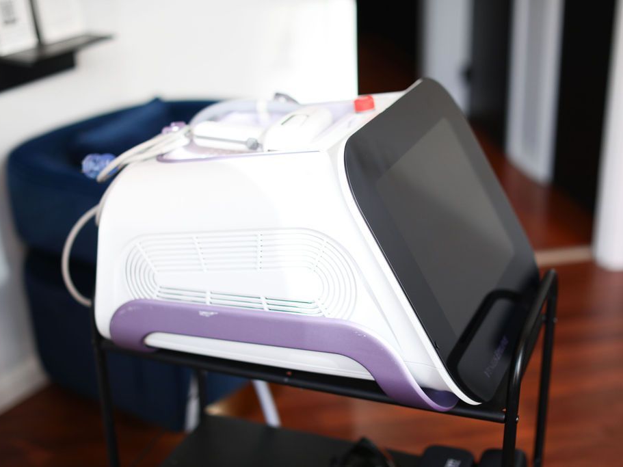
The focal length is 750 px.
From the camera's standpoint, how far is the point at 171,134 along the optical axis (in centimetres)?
111

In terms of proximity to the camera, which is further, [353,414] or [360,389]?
[353,414]

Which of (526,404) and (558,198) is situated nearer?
(526,404)

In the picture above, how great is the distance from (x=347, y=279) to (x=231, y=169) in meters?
0.20

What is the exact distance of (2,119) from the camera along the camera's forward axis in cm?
207

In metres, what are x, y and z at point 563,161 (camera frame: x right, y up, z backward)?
(1.12, 0.32, -3.36)

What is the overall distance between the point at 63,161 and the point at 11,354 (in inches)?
23.4

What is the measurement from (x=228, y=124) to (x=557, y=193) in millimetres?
2608

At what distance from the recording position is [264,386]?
1.77m

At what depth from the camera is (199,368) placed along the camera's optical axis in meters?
1.09

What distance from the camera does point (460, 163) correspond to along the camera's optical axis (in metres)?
1.14

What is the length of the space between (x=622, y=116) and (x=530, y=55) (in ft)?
3.42

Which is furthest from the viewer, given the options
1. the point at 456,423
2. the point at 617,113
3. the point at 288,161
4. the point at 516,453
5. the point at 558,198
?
the point at 558,198

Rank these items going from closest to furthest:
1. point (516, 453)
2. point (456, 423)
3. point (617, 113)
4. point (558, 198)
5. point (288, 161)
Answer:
point (288, 161) < point (516, 453) < point (456, 423) < point (617, 113) < point (558, 198)

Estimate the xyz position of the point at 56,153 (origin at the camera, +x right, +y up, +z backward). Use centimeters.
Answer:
(-71, 22, -210)

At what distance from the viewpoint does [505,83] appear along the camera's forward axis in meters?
3.79

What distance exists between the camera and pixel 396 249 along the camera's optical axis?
88 centimetres

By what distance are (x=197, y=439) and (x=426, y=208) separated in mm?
690

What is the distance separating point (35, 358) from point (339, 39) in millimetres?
1514

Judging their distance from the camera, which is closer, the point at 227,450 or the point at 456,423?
the point at 227,450

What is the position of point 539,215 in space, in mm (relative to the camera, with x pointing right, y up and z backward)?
(961, 78, -3166)

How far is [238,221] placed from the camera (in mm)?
937

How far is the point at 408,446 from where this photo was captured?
1.89m
